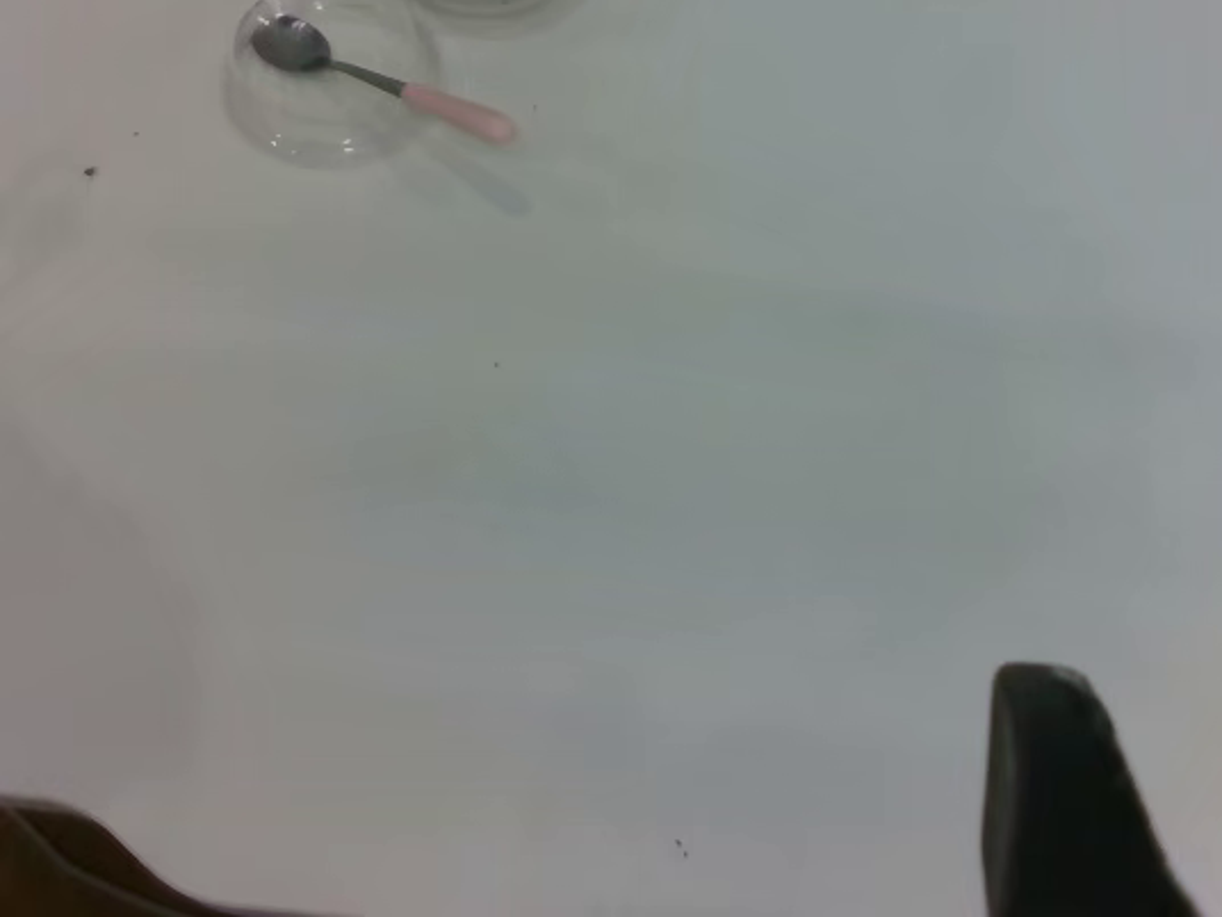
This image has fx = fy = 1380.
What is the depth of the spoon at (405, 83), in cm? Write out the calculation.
Physical span ≈ 11.2 cm
Edge pixels: (255, 32), (509, 119)
Span in pixels = sqrt((509 - 255)^2 + (119 - 32)^2) = 268 px
Depth = focal length * physical span / span in pixels = 1380 * 11.2 / 268 = 57.7 cm
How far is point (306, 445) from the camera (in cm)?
49.9
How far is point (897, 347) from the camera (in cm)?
53.3
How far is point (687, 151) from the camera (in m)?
0.571
